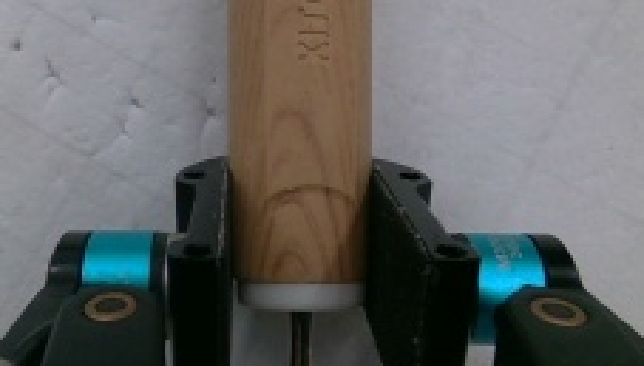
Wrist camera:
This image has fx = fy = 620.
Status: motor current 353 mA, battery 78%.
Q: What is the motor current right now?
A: 353 mA
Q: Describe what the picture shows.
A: A gripper with black jaws is holding a round wooden handle over a whitish, slightly marked surface.
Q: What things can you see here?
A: A wooden handle with a white end and a thin metal rod, black gripper jaws with blue parts, and a pale surface.
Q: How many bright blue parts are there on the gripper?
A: There are two.
Q: Of the handle at pixel (x=296, y=12) and pixel (x=614, y=225), which one is farther from the camera?
A: pixel (x=614, y=225)
